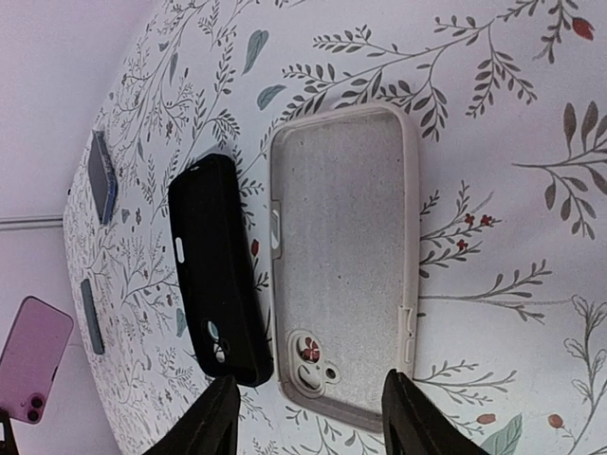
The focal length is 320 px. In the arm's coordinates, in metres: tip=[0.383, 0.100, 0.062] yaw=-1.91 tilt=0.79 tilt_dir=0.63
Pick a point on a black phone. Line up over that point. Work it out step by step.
Black phone: at (207, 229)
Going straight down, the gripper lands at: (388, 338)
Gap right in the picture ≈ -0.127 m
Gap up in the picture ≈ 0.047 m
Picture right, in the arm's axes = (cos(yaw), sin(yaw)) = (cos(-1.91), sin(-1.91)) = (-0.333, -0.943)
Picture up, in the arm's axes = (-sin(yaw), cos(yaw)) = (0.943, -0.333)
Move = gap right × picture right + gap up × picture up = -0.127 × (-0.333, -0.943) + 0.047 × (0.943, -0.333) = (0.087, 0.104) m
Goal = tip + move = (0.383, 0.100) + (0.087, 0.104) = (0.470, 0.204) m
Length of the move = √(0.087² + 0.104²) = 0.136 m
Already lined up (within 0.02 m)? 0.136 ≥ 0.02, so no
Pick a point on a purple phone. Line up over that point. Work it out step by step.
Purple phone: at (41, 331)
Going straight down, the gripper lands at: (388, 338)
Gap right in the picture ≈ -0.334 m
Gap up in the picture ≈ -0.063 m (measured in the arm's xy plane; from this camera angle, the point appears above the landing spot)
Picture right, in the arm's axes = (cos(yaw), sin(yaw)) = (cos(-1.91), sin(-1.91)) = (-0.333, -0.943)
Picture up, in the arm's axes = (-sin(yaw), cos(yaw)) = (0.943, -0.333)
Move = gap right × picture right + gap up × picture up = -0.334 × (-0.333, -0.943) + (-0.063) × (0.943, -0.333) = (0.052, 0.336) m
Goal = tip + move = (0.383, 0.100) + (0.052, 0.336) = (0.435, 0.436) m
Length of the move = √(0.052² + 0.336²) = 0.340 m
Already lined up (within 0.02 m)? 0.340 ≥ 0.02, so no
